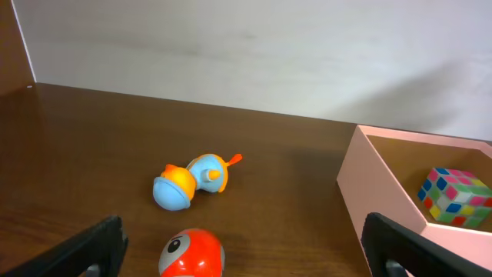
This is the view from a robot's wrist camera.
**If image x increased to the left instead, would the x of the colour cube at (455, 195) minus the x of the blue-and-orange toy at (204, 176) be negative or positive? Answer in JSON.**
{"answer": "negative"}

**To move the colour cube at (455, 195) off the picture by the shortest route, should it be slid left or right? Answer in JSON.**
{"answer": "right"}

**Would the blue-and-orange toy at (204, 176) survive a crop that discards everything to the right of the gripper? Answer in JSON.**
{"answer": "yes"}

